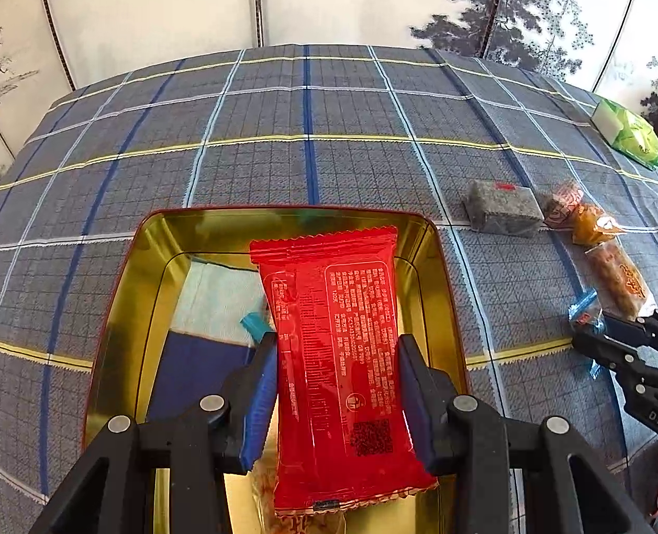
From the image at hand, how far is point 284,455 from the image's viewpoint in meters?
0.100

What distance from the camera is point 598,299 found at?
203mm

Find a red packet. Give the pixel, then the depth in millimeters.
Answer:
[337, 365], 108 millimeters

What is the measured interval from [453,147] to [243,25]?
52.3 centimetres

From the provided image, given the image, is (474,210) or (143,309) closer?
(143,309)

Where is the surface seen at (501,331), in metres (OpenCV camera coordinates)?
(0.115, 0.044, 0.191)

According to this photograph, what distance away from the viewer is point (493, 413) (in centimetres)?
6.7

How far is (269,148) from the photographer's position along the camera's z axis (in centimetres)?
28.1

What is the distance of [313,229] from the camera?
0.621ft

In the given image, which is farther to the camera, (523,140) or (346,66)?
(346,66)

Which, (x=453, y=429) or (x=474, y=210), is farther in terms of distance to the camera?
(x=474, y=210)

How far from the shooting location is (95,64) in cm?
48.7

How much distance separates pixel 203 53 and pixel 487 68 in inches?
22.52

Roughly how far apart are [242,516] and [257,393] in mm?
115

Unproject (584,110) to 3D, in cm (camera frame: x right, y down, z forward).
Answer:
(47.3, -28.9, 40.3)

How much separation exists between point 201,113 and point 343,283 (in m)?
0.311

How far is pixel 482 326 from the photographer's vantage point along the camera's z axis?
19.3 centimetres

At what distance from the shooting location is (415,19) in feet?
1.663
